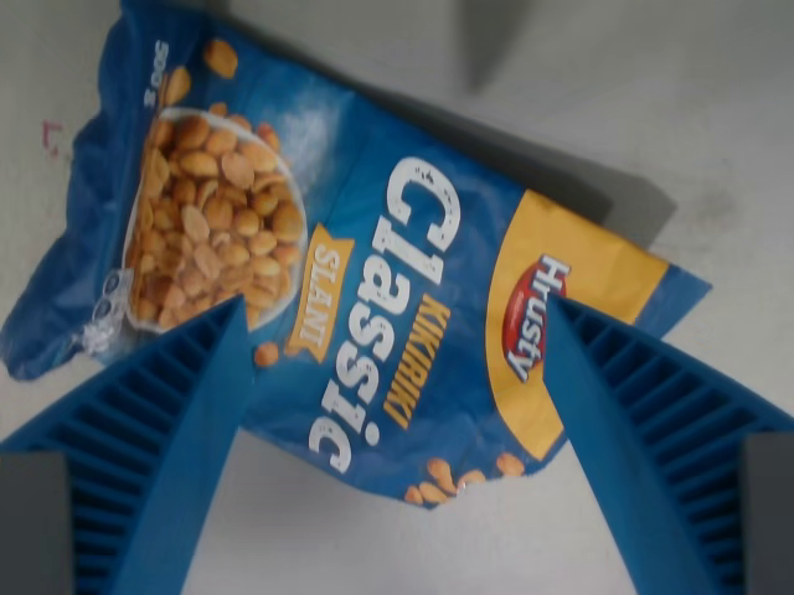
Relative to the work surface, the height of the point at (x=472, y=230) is 0.8 inches.
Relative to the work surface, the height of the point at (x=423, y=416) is 1.0 inches.
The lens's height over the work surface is 10.9 inches.
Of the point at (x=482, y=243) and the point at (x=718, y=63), the point at (x=718, y=63) is lower.
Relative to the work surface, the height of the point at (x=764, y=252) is 0.0 inches.
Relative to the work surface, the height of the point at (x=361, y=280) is 0.6 inches.
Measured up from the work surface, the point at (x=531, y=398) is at 1.4 inches.
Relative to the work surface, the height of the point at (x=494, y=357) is 1.1 inches.
